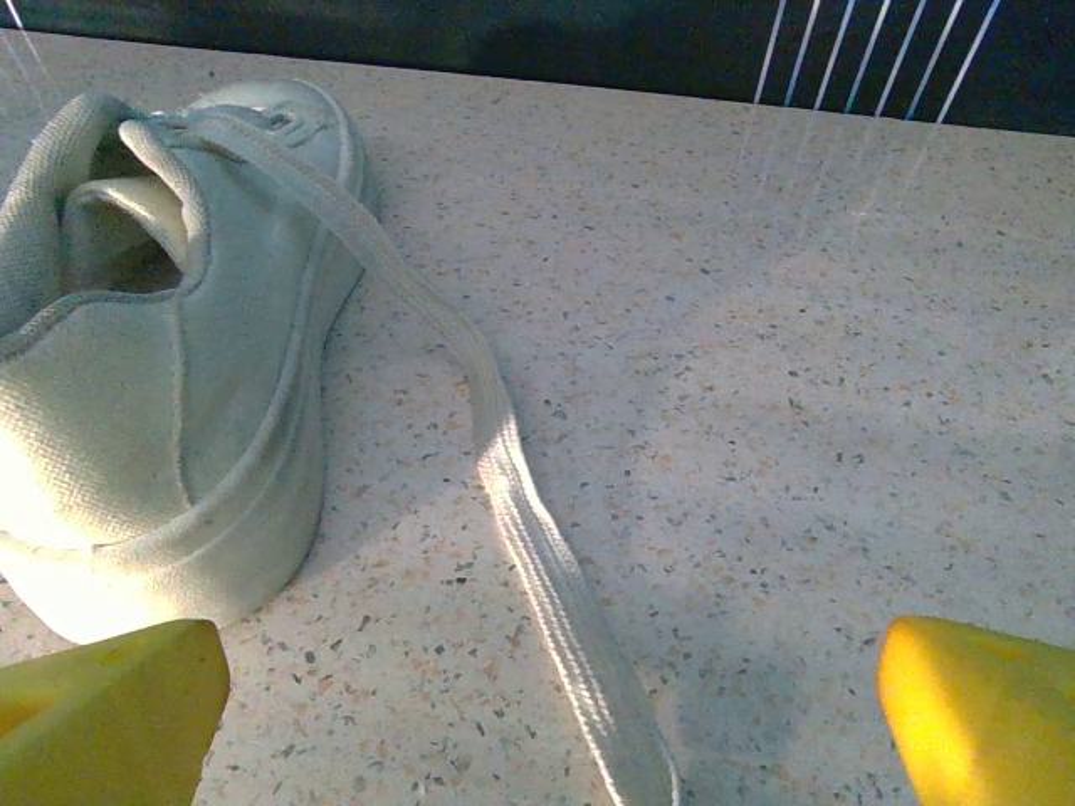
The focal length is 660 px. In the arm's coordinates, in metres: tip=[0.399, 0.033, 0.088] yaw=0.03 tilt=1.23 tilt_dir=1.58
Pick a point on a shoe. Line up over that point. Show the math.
Shoe: at (168, 353)
Where the gripper would land: (530, 799)
Error right in the picture ~ -0.082 m
Error up in the picture ~ 0.067 m
Picture right, in the arm's axes = (cos(yaw), sin(yaw)) = (cos(0.03), sin(0.03)) = (1.000, 0.030)
Picture up, in the arm's axes = (-sin(yaw), cos(yaw)) = (-0.030, 1.000)
Move = error right * picture right + error up * picture up = -0.082 * (1.000, 0.030) + 0.067 * (-0.030, 1.000) = (-0.084, 0.065) m
New position = tip + move = (0.399, 0.033) + (-0.084, 0.065) = (0.315, 0.098) m
Length of the move = sqrt((-0.084)**2 + 0.065**2) = 0.106 m
Lined up already (within 0.02 m)? 0.106 >= 0.02, so no
